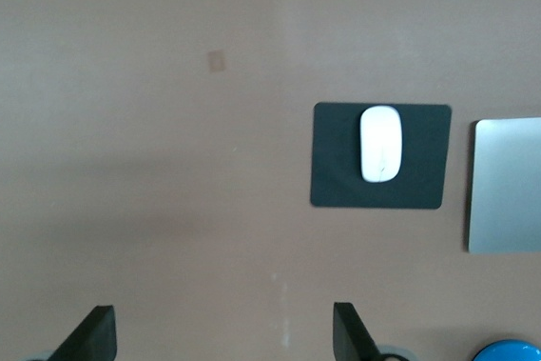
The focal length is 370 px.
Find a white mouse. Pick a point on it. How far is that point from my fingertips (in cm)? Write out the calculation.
Where the fingertips would meet: at (226, 310), depth ≈ 16.4 cm
White mouse: at (380, 121), depth ≈ 54.2 cm
Ahead = object depth - fingertip depth = 54.2 - 16.4 = 37.8 cm
Right of the fingertips ≈ 20.4 cm
Down from the fingertips ≈ -13.5 cm
Straight-line distance = sqrt(ahead^2 + right^2 + down^2) = sqrt(37.8^2 + 20.4^2 + (-13.5)^2) = 45.0 cm
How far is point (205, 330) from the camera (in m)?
0.63
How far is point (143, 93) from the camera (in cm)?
55.0
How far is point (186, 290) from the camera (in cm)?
61.2
